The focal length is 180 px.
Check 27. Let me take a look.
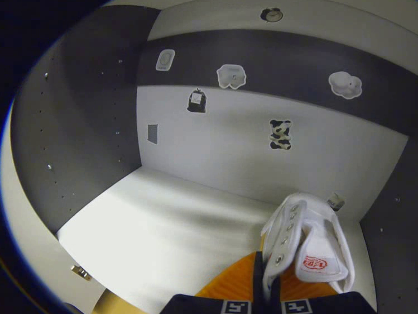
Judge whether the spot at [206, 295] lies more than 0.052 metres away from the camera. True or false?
True
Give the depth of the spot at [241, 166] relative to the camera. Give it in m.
0.299 metres
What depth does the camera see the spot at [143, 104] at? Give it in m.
0.342 metres
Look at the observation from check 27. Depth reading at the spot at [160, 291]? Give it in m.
0.143 metres
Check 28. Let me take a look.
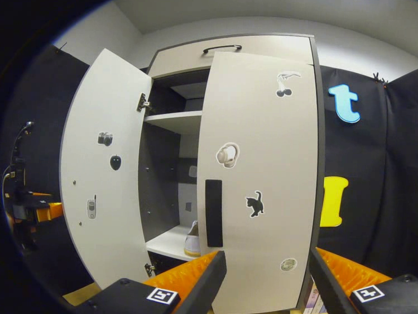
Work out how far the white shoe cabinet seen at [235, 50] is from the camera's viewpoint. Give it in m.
0.442 metres
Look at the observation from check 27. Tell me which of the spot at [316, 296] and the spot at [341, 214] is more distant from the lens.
The spot at [341, 214]
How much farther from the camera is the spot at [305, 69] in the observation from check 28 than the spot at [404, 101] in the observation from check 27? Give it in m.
0.240 metres
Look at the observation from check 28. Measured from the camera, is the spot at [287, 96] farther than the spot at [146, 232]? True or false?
False
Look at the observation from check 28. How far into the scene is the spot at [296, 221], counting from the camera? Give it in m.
0.334 metres
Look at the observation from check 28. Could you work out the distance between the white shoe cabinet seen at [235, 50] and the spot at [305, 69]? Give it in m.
0.214 metres
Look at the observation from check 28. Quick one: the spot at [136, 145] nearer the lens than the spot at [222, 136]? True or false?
False
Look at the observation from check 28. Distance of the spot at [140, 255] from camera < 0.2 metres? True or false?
False
